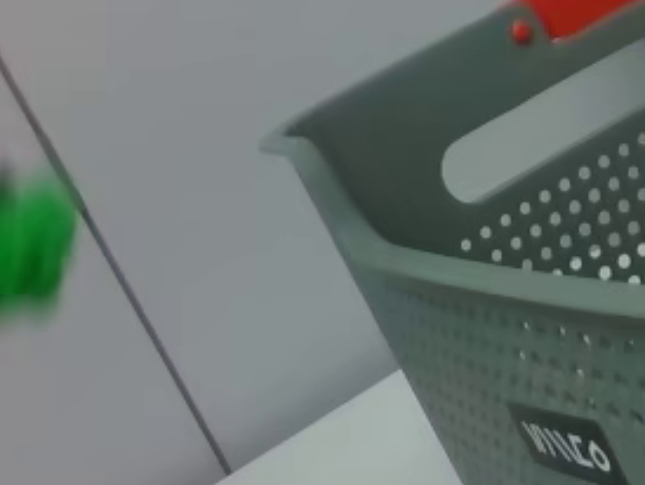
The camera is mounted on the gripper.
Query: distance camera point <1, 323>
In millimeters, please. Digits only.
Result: 778
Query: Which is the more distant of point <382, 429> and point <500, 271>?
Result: point <382, 429>
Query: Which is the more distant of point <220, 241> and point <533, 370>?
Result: point <220, 241>
